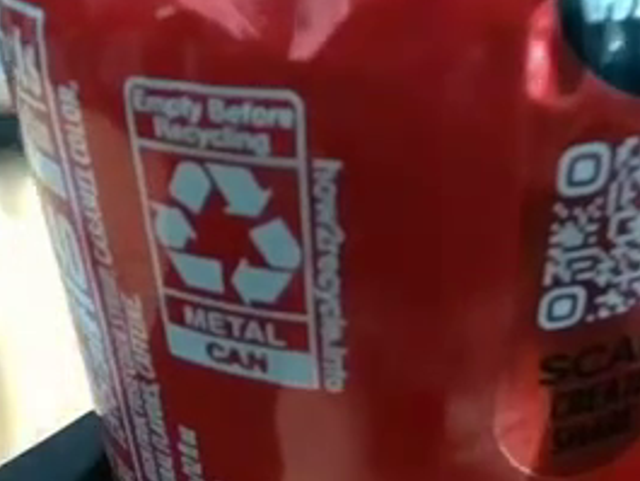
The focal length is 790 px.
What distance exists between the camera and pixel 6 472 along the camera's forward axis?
7.8cm

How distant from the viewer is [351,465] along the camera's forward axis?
6.4 centimetres

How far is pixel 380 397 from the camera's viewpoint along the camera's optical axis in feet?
0.20

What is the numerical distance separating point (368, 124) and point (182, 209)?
0.050ft

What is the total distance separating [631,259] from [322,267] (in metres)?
0.02

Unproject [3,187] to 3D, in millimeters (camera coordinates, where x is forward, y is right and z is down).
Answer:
(584, -235, -39)

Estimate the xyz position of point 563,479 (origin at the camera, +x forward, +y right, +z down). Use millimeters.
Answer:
(67, 21, 21)

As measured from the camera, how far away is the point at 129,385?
70mm

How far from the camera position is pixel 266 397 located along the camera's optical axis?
62 millimetres

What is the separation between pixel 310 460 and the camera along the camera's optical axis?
2.53 inches

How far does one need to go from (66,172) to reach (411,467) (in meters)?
0.04

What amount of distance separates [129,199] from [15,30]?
0.02 m

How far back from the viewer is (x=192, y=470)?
0.07m

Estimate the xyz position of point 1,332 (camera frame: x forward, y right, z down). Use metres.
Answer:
(0.454, -0.186, 0.054)

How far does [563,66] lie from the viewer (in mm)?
52

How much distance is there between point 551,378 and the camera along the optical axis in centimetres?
6.2
